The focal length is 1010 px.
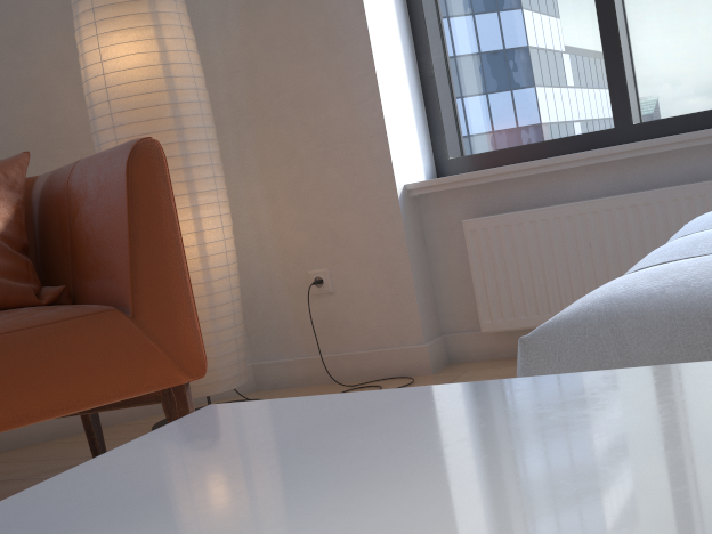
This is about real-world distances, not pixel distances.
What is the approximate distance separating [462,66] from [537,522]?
3181 mm

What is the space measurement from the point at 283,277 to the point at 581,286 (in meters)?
0.99

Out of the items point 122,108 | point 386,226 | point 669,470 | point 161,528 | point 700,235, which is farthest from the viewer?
point 386,226

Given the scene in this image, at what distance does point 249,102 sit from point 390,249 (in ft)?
2.23

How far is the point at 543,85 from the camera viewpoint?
11.0 ft

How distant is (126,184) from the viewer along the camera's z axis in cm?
217

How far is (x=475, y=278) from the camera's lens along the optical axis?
10.2 ft

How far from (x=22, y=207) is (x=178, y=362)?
2.16ft

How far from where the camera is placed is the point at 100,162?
7.60ft

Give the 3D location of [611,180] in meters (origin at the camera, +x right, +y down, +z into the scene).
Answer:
(0.76, -0.26, 2.99)

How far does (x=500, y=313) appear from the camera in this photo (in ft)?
10.1

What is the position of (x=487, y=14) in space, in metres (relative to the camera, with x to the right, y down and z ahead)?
(0.44, -0.85, 3.41)

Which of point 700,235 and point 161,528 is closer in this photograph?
point 161,528

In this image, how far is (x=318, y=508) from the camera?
1.58 ft

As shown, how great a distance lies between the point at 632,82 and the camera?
3192mm

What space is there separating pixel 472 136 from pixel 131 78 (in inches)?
47.8

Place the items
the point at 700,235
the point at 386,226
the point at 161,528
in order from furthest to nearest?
the point at 386,226 > the point at 700,235 > the point at 161,528

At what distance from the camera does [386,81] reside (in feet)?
10.4

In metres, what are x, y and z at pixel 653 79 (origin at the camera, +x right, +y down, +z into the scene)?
(0.95, -0.60, 3.20)

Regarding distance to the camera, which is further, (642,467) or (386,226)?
(386,226)

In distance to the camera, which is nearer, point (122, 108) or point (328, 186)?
point (122, 108)

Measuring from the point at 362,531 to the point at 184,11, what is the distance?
2701 millimetres

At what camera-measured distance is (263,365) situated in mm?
3437
